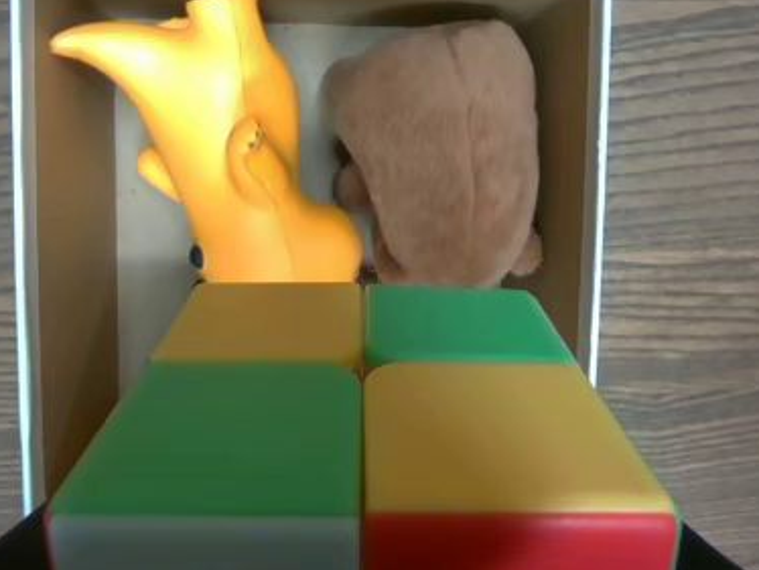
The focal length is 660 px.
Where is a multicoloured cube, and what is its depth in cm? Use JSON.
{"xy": [449, 469], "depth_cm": 5.8}
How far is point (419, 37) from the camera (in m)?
0.24
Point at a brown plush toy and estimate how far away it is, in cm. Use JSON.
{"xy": [431, 98], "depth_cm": 22.7}
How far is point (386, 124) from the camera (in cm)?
23.5
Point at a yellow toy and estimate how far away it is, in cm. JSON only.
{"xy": [199, 69], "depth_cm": 22.9}
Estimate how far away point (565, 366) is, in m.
0.08
